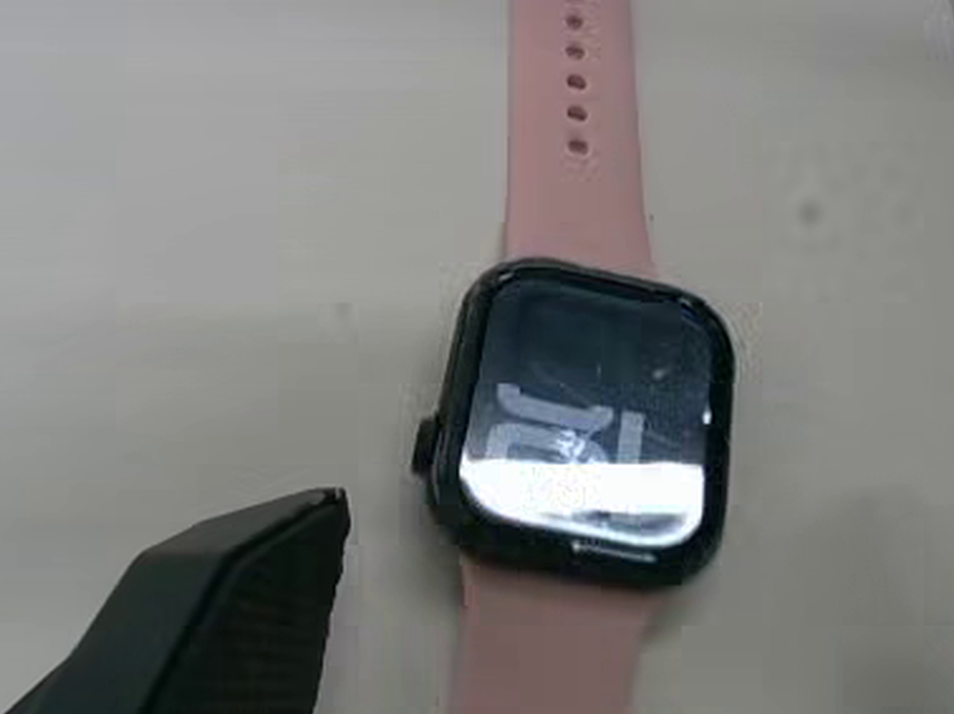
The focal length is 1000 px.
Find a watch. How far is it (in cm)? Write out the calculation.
Location: (576, 442)
Edges: (421, 427), (728, 445)
Size in pixels = sqrt((728 - 421)**2 + (445 - 427)**2) = 308 px
Real size ~ 3.5 cm
Distance from the camera = focal length * real size / size in pixels = 1000 * 3.5 / 308 = 11.4 cm
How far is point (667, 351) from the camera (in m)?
0.118
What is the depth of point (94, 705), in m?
0.060
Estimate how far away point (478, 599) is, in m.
0.110
